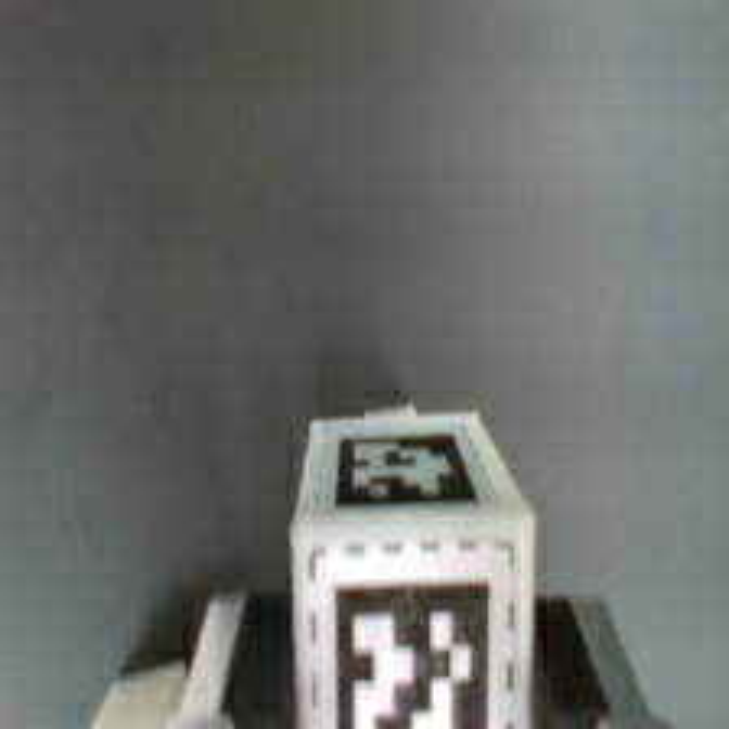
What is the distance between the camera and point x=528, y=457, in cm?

21.5 centimetres.

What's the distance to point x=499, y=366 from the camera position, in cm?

21.2 centimetres.

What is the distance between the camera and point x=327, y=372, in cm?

20.7 centimetres.

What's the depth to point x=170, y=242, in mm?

199 millimetres.

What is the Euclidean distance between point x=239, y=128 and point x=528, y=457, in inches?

5.5 inches.

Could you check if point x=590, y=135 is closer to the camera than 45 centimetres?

Yes.

